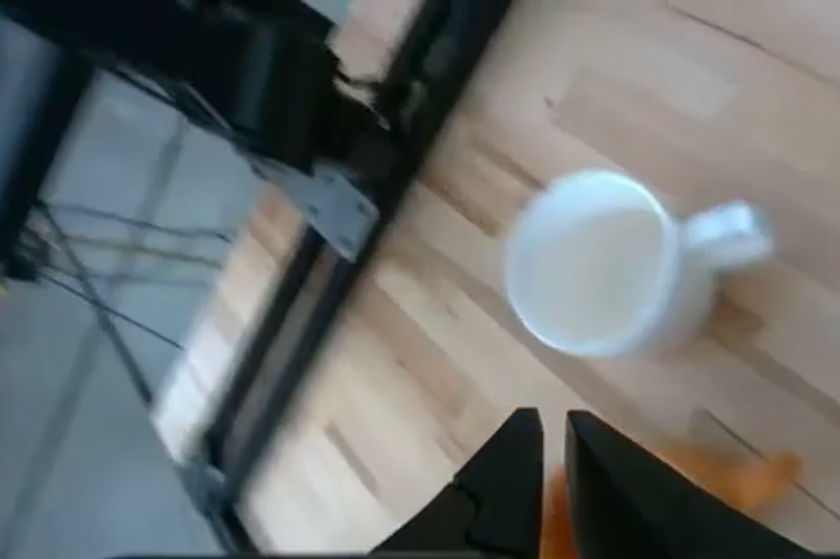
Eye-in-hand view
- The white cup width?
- 0.073 metres.
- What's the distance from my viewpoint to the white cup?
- 0.273 metres.
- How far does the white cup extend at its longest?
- 0.110 metres.
